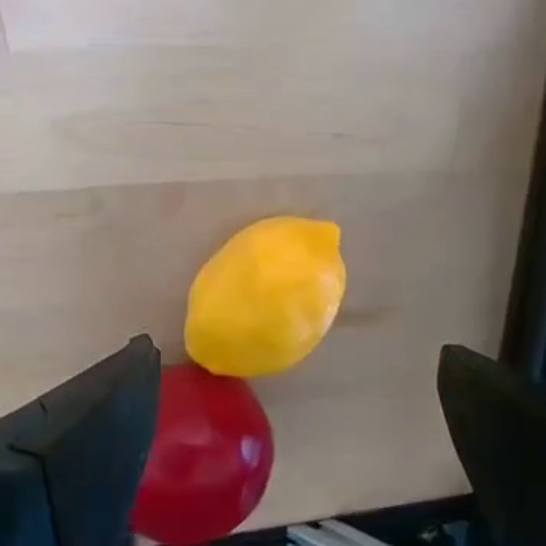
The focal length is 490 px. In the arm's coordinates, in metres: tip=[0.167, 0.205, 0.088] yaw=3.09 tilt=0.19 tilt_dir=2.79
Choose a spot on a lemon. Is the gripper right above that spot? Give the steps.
Lemon: at (266, 296)
Where the gripper would land: (257, 252)
Error right in the image ≈ 0.002 m
Error up in the image ≈ -0.012 m
Image right, in the arm's axes = (cos(yaw), sin(yaw)) = (cos(3.09), sin(3.09)) = (-0.999, 0.052)
Image up, in the arm's axes = (-sin(yaw), cos(yaw)) = (-0.052, -0.999)
Move = error right * image right + error up * image up = 0.002 * (-0.999, 0.052) + (-0.012) * (-0.052, -0.999) = (-0.001, 0.012) m
Goal = tip + move = (0.167, 0.205) + (-0.001, 0.012) = (0.166, 0.217) m
Length of the move = sqrt((-0.001)^2 + 0.012^2) = 0.012 m
Lined up (within 0.02 m)? 0.012 < 0.02, so yes
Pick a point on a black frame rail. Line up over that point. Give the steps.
Black frame rail: at (539, 228)
Where the gripper would land: (257, 252)
Error right in the image ≈ 0.128 m
Error up in the image ≈ -0.004 m
Image right, in the arm's axes = (cos(yaw), sin(yaw)) = (cos(3.09), sin(3.09)) = (-0.999, 0.052)
Image up, in the arm's axes = (-sin(yaw), cos(yaw)) = (-0.052, -0.999)
Move = error right * image right + error up * image up = 0.128 * (-0.999, 0.052) + (-0.004) * (-0.052, -0.999) = (-0.128, 0.011) m
Goal = tip + move = (0.167, 0.205) + (-0.128, 0.011) = (0.039, 0.216) m
Length of the move = sqrt((-0.128)^2 + 0.011^2) = 0.128 m
Lined up to begin with (within 0.02 m)? 0.128 >= 0.02, so no
